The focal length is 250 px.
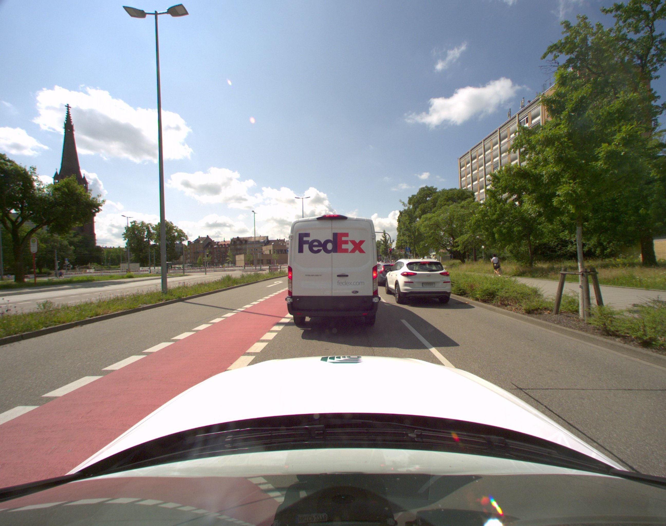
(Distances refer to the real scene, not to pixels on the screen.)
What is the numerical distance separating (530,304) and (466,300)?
2.67m

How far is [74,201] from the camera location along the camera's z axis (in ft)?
76.3

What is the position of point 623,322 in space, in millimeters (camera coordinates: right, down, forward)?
(4945, 1050, 4307)

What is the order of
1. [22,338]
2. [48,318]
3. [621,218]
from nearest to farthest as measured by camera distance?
1. [22,338]
2. [48,318]
3. [621,218]

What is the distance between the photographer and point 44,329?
550cm

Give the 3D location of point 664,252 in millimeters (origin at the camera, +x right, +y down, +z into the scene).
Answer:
(25309, -688, 19284)

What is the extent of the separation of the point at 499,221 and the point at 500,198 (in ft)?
5.98

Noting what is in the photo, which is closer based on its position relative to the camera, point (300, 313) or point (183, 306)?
point (300, 313)

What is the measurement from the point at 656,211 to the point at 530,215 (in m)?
11.6

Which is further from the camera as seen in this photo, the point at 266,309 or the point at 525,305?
the point at 266,309

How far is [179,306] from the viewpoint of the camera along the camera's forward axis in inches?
347

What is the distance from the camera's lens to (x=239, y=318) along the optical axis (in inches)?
275

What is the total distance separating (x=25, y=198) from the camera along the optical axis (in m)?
21.8

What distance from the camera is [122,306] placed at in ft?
25.2

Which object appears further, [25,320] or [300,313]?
[25,320]

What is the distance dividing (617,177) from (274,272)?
87.4ft

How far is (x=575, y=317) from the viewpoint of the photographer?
19.0 ft

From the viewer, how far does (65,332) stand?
558 centimetres

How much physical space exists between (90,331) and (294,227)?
5.24 metres

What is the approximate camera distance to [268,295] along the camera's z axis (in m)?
11.6

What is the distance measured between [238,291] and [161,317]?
240 inches

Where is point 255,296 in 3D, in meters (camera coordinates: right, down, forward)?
(-3.74, 1.57, 11.35)

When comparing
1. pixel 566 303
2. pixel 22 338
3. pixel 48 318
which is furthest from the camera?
pixel 566 303
